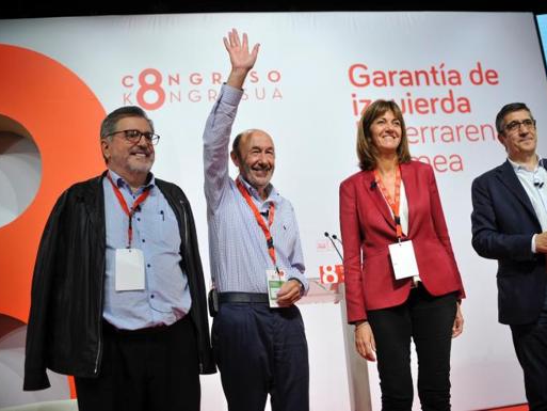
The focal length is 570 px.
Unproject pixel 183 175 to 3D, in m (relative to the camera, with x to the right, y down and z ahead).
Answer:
(-0.63, -0.21, 4.04)

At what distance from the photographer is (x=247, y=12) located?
175 inches

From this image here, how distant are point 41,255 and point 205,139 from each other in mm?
724

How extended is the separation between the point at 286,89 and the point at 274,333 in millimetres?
2560

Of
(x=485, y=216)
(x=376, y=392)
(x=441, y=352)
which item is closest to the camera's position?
(x=441, y=352)

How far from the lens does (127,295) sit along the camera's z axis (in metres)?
1.92

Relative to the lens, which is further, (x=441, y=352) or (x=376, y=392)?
(x=376, y=392)

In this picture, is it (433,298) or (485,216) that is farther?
(485,216)

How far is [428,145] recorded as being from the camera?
14.1 ft

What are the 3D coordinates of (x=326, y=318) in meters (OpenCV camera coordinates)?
(0.37, 0.79, 3.95)

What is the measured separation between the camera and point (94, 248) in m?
1.95

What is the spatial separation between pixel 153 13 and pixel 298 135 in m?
1.51

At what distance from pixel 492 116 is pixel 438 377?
301cm

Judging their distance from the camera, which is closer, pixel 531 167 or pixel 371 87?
pixel 531 167

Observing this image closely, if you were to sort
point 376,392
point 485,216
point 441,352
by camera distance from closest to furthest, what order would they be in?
point 441,352, point 485,216, point 376,392

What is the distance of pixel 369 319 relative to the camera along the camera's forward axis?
2.08 meters

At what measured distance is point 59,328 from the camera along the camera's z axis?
187 centimetres

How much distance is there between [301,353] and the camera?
82.3 inches

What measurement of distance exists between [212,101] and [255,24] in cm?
74

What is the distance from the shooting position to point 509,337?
13.4ft

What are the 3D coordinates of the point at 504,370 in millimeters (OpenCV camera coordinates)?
(1661, 1187, 4021)

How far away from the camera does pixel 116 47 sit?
166 inches

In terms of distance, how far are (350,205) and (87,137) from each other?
8.01 feet
